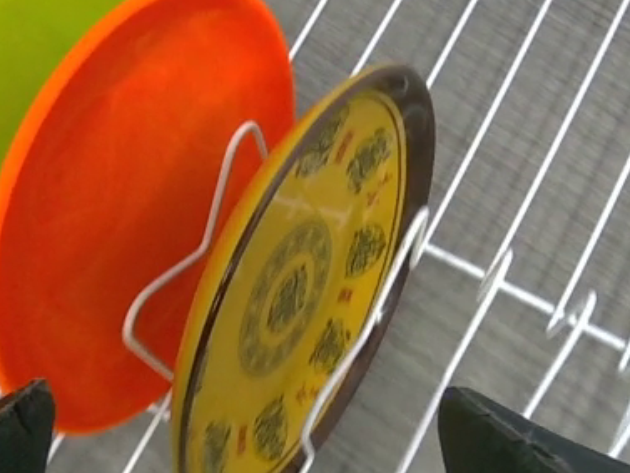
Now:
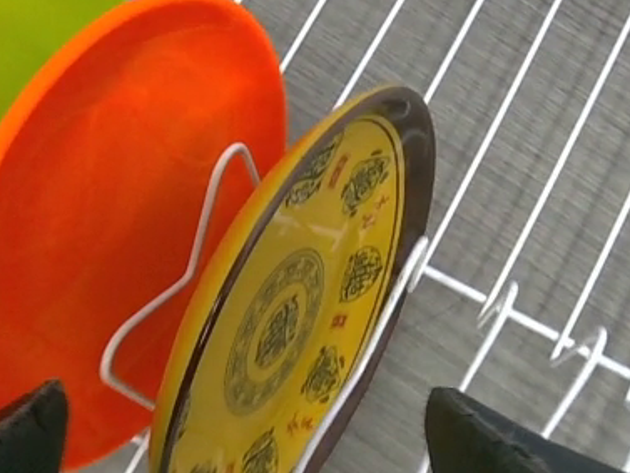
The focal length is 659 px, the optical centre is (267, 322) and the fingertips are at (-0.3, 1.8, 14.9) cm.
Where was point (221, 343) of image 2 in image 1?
[236, 303]
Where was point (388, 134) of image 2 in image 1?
[390, 111]
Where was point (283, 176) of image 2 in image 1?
[295, 143]
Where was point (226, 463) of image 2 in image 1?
[239, 425]
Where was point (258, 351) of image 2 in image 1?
[269, 316]
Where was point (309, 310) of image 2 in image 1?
[317, 281]
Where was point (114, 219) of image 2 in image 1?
[137, 191]
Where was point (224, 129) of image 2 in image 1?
[236, 110]
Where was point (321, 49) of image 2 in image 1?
[326, 41]
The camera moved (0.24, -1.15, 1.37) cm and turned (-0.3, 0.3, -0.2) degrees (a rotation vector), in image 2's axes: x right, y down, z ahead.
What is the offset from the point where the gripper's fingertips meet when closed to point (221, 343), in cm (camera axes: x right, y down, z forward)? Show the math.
Match in image 1: (236, 303)
Lens distortion: small
With the camera's turn undone = (236, 303) rotated by (0.3, -0.3, 0.2) degrees = (233, 299)
Shift in y = 299 − 343 = -44 px
Pixels from centre = 299 − 322 = -23 px
Depth = (focal length × move down − pixels from centre × move ahead) / shift = (659 × (-1.15) − (-23) × 1.37) / (-44) = (-757.85 − (-31.51)) / (-44) = -726.34 / (-44) = 16.5 cm
Right of the camera = (x − centre x) × depth / focal length = (221 − 267) × 16.5 / 659 = -1.2 cm
Down from the camera = (y − centre y) × depth / focal length = (343 − 322) × 16.5 / 659 = 0.5 cm
Offset = (right, down, depth) − fingertips = (-1.2, 0.5, 16.5) − (-0.3, 1.8, 14.9) = (-0.9, -1.3, 1.6) cm
Is that point where the fingertips would close? no
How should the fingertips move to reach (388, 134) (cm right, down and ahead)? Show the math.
Match in image 1: (390, 111)
Lens distortion: small
With the camera's turn undone = (390, 111) rotated by (0.3, -0.3, 0.2) degrees = (387, 108)
Shift in y = 108 − 134 = -26 px
Pixels from centre = 108 − 322 = -214 px
Depth = (focal length × move down − pixels from centre × move ahead) / shift = (659 × (-1.15) − (-214) × 1.37) / (-26) = (-757.85 − (-293.18)) / (-26) = -464.67 / (-26) = 17.9 cm
Right of the camera = (x − centre x) × depth / focal length = (388 − 267) × 17.9 / 659 = 3.3 cm
Down from the camera = (y − centre y) × depth / focal length = (134 − 322) × 17.9 / 659 = -5.1 cm
Offset = (right, down, depth) − fingertips = (3.3, -5.1, 17.9) − (-0.3, 1.8, 14.9) = (3.6, -6.9, 3.0) cm
Is that point where the fingertips would close? no
